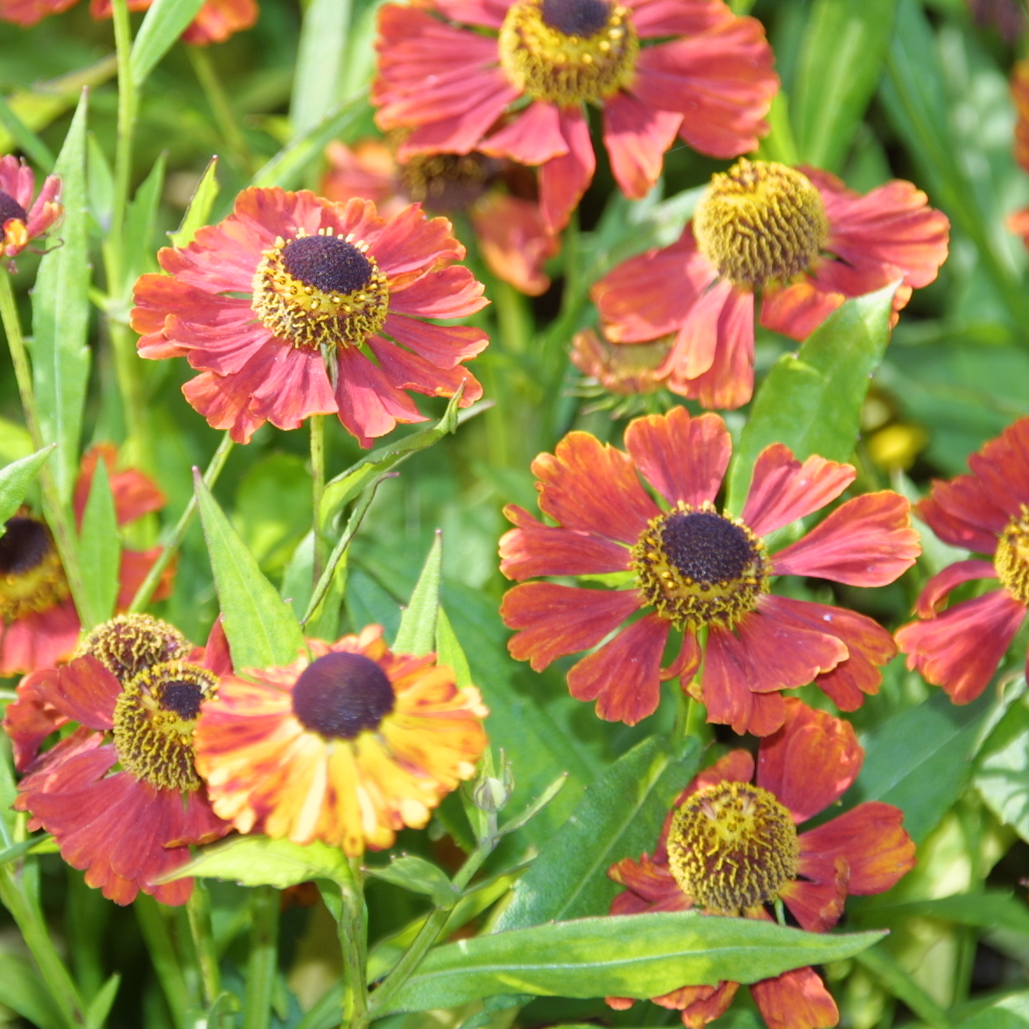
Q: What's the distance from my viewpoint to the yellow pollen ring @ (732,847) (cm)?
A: 32 cm.
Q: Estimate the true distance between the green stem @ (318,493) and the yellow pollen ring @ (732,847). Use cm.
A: 8 cm.
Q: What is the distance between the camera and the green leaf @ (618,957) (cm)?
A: 30 cm.
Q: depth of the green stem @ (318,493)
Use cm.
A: 31 cm.
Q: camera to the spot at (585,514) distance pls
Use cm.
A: 33 cm.
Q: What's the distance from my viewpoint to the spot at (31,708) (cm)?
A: 33 cm.
